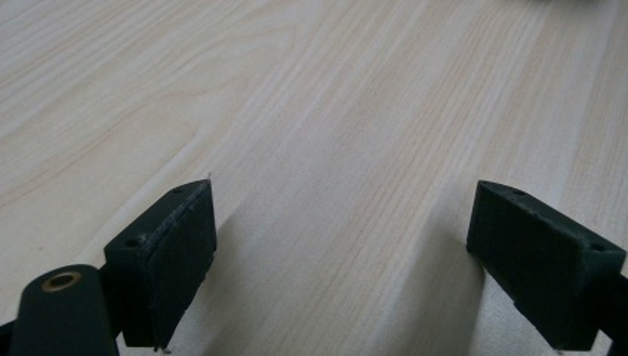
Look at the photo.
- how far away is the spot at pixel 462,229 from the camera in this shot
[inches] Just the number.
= 4.1
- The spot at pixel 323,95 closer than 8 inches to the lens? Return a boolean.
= true
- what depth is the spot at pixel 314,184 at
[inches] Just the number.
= 4.4
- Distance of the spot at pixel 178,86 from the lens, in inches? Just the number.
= 5.3
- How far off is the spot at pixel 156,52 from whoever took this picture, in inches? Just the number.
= 5.6
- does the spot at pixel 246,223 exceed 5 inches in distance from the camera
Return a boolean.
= false
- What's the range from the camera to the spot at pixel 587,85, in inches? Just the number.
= 5.3
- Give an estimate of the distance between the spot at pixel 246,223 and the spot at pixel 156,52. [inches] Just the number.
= 3.7
